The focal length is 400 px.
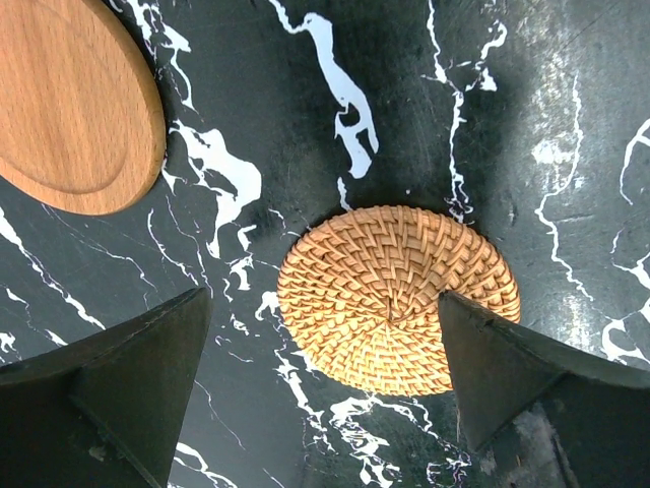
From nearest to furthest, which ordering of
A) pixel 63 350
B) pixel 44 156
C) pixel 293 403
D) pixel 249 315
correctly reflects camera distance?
pixel 63 350 < pixel 44 156 < pixel 249 315 < pixel 293 403

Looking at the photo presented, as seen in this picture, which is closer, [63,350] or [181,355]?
[63,350]

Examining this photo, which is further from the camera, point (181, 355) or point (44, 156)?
point (44, 156)

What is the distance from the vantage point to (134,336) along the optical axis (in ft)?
0.314

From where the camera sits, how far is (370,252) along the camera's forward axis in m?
0.148

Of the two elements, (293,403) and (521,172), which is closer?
(521,172)

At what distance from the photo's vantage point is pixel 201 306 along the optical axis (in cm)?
14.1

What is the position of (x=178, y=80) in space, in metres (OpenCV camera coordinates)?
(-0.050, -0.057, 0.134)

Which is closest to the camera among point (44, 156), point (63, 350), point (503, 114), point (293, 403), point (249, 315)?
point (63, 350)

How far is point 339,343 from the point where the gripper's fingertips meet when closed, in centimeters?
3.5

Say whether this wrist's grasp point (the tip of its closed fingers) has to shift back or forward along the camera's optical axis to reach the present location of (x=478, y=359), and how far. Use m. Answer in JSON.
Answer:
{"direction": "back", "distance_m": 0.041}

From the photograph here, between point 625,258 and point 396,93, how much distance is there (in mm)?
97

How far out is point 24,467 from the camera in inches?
2.52

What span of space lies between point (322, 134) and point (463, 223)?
2.29 inches

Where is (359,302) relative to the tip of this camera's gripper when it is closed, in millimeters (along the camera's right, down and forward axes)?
(15, 3, 12)

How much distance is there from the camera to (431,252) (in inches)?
5.61

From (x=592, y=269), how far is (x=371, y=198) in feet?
0.270

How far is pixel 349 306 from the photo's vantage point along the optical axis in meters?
0.162

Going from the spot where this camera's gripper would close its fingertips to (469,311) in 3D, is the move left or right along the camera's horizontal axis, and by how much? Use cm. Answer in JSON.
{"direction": "right", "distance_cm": 4.4}

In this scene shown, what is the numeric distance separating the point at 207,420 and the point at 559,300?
0.689 ft

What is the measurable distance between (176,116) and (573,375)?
13.9cm

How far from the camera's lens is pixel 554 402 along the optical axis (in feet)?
0.235

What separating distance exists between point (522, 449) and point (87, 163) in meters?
0.168

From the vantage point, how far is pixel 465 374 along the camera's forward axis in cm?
11.8

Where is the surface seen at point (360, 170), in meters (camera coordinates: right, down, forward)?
(0.012, -0.027, 0.138)

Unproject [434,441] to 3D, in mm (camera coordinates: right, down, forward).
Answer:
(58, 104, 211)

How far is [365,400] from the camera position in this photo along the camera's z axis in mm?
205
